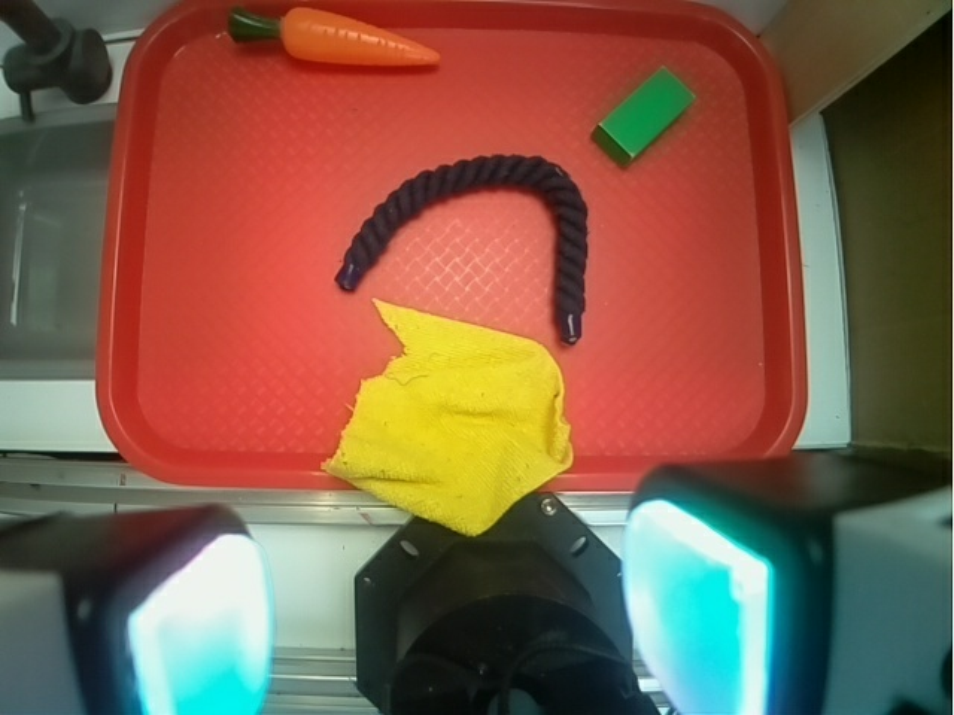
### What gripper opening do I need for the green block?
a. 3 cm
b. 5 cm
a

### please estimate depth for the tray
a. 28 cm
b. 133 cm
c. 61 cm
a

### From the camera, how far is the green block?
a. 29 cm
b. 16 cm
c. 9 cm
a

